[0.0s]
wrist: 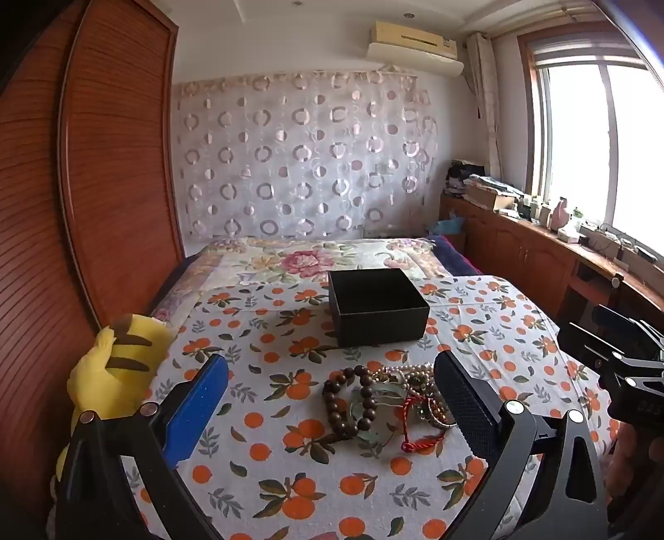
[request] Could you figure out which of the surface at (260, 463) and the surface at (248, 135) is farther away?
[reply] It would be the surface at (248, 135).
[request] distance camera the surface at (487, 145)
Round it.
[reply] It's about 169 cm away.
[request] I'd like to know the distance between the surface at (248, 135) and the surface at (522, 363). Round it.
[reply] 223 cm
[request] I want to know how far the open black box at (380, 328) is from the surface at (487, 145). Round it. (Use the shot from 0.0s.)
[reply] About 227 cm.
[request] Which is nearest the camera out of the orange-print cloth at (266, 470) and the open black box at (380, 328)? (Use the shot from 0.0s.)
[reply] The orange-print cloth, I think.
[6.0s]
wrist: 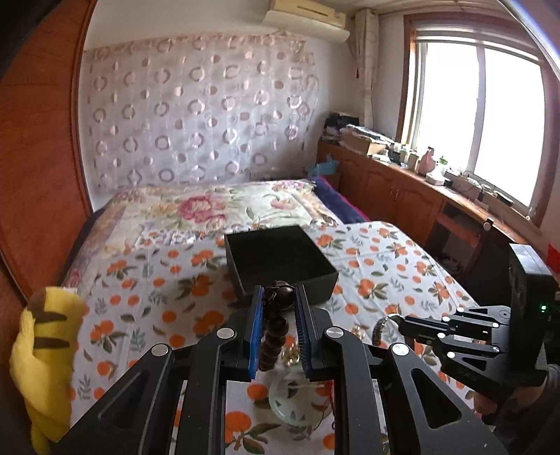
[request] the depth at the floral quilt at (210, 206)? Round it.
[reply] That's 110 cm.
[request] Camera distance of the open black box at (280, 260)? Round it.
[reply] It's 36 cm away.
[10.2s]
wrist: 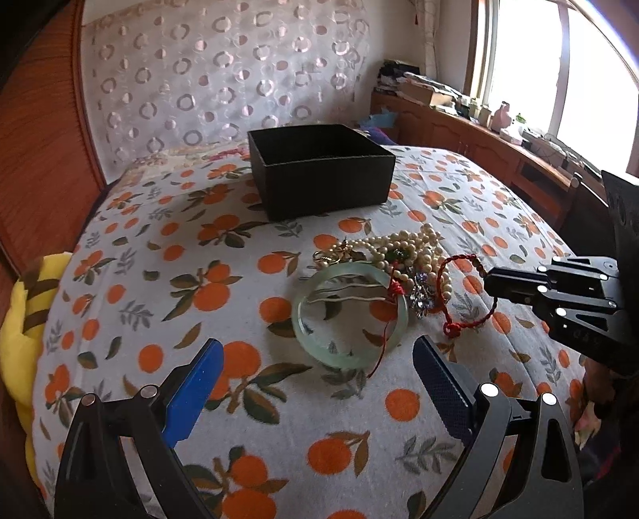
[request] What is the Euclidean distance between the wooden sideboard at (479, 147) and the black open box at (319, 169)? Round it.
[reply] Somewhere around 144 cm.
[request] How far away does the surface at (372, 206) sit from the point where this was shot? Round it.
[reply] That's 25 cm.
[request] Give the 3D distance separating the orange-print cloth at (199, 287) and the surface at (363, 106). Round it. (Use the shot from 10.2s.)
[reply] ~232 cm
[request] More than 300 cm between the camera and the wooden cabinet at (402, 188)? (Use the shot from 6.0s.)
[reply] No.
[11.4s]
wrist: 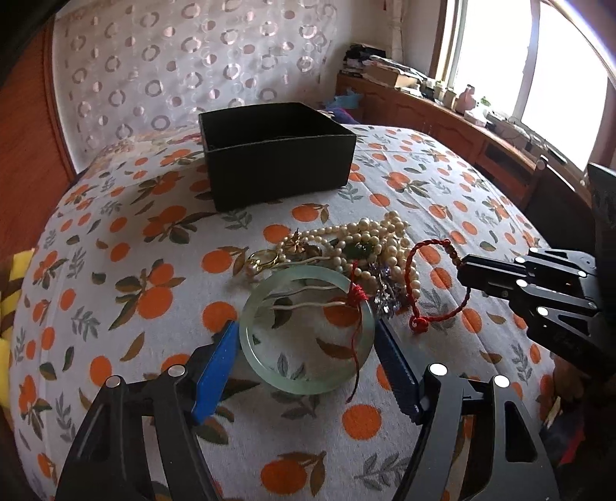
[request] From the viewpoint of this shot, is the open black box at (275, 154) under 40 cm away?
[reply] Yes.
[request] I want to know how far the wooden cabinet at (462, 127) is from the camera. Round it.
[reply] Maybe 97 cm.
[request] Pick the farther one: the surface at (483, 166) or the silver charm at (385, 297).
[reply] My answer is the surface at (483, 166).
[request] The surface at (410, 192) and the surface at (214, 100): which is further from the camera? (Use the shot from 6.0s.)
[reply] That would be the surface at (214, 100).
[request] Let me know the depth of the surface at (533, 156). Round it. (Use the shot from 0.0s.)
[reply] Roughly 135 cm from the viewpoint.
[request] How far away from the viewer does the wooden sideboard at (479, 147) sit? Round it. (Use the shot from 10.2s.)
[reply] 108 cm, roughly.
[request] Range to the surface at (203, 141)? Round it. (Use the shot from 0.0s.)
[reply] It's roughly 173 cm from the lens.
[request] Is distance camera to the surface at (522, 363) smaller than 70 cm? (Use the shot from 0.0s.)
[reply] Yes.
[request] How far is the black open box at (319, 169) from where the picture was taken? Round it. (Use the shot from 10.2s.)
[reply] Approximately 20 cm.
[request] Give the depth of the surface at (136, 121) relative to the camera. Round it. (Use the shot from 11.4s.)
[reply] I'd say 127 cm.
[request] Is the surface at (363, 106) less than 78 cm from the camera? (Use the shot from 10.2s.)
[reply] No.
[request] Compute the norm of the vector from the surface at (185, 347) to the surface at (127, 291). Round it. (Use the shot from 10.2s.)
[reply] 9 cm
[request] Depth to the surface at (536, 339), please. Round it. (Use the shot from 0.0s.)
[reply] That's 33 cm.
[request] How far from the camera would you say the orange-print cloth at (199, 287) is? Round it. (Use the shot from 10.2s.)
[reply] Estimated at 17 cm.
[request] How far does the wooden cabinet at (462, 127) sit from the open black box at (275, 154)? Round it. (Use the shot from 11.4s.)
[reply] They're about 138 cm apart.
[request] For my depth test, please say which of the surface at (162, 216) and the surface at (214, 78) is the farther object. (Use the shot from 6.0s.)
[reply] The farther one is the surface at (214, 78).
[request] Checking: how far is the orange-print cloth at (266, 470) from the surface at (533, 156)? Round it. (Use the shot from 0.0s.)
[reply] Somewhere around 233 cm.
